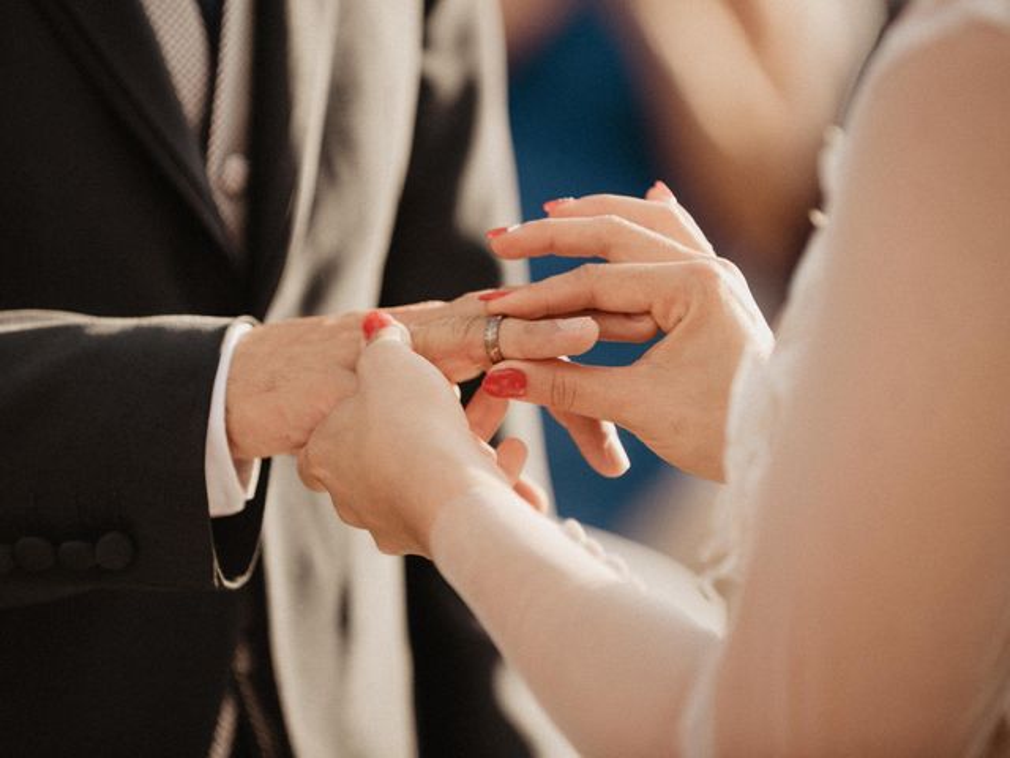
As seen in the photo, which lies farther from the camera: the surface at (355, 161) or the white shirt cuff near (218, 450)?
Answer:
The surface at (355, 161)
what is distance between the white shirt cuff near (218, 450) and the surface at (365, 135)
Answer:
20.9 centimetres
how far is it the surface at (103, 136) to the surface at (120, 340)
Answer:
11.1 centimetres
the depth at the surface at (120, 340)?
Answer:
71.7 centimetres
